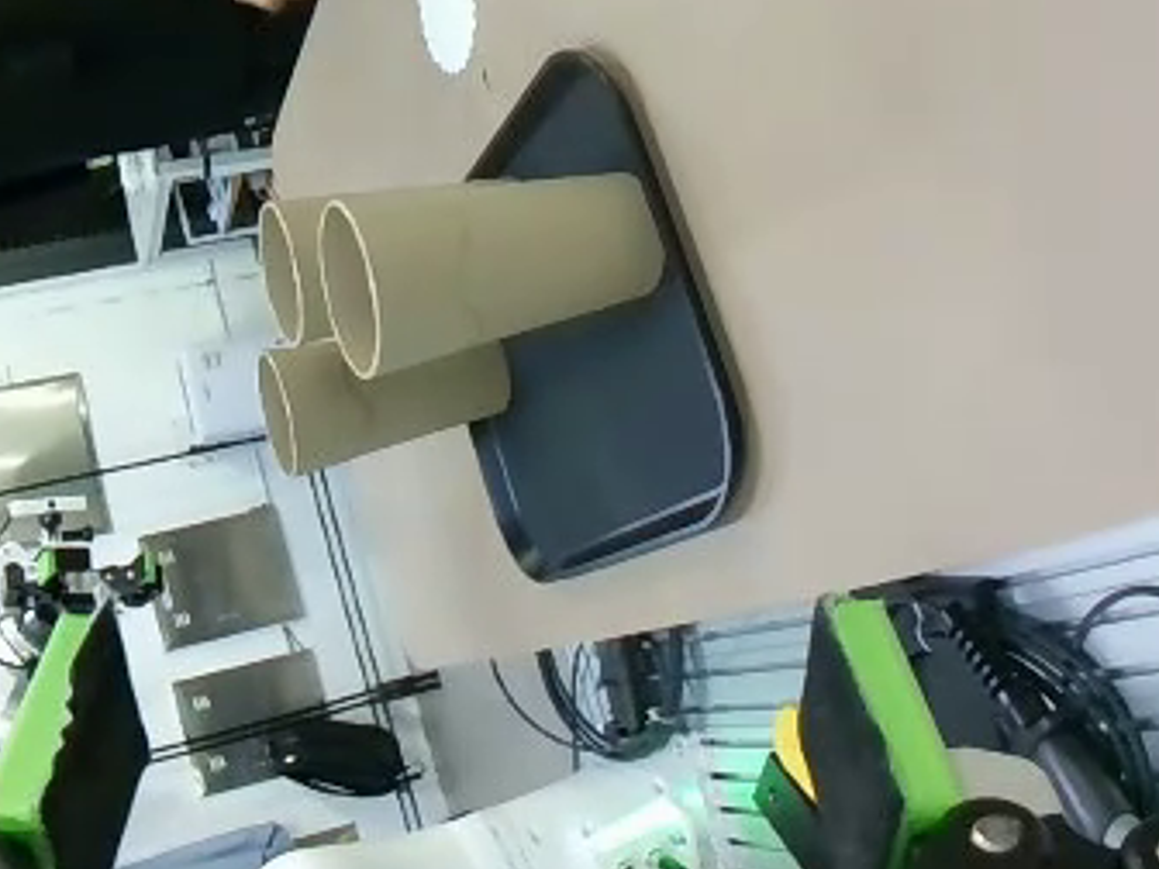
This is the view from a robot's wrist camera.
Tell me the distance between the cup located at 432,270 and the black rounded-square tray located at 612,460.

roughly 213 millimeters

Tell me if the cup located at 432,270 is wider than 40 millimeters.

yes

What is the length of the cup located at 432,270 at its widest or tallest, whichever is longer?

It comes to about 168 millimeters.

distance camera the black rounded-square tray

Around 718 millimeters.

